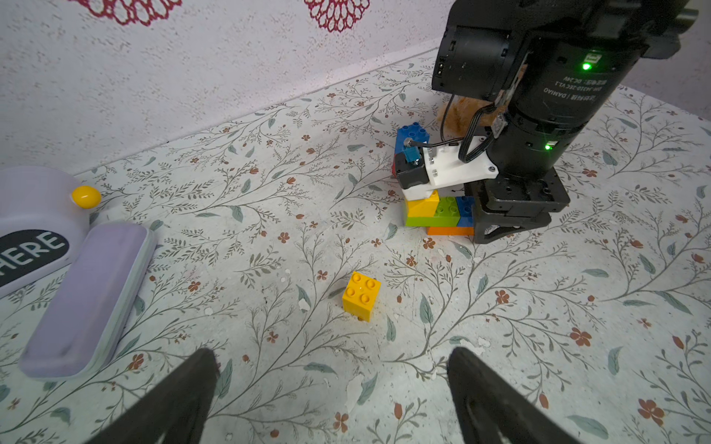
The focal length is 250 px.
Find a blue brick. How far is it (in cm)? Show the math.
Location: (465, 202)
Edge pixels: (465, 196), (465, 226)
Apparent span = 226 - 196 = 30 px
True span ≈ 3.4 cm
Depth = focal length × true span / apparent span = 250 × 3.4 / 30 = 28.3 cm
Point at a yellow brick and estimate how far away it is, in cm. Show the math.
Location: (364, 287)
Edge pixels: (353, 314), (369, 277)
Apparent span = √((369 - 353)² + (314 - 277)²) = 40 px
True span ≈ 4.2 cm
Depth = focal length × true span / apparent span = 250 × 4.2 / 40 = 26.2 cm
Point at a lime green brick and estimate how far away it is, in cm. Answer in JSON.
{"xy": [445, 218], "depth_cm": 29.8}
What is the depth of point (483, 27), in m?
0.176
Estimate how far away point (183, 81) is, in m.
0.469
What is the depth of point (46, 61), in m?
0.372
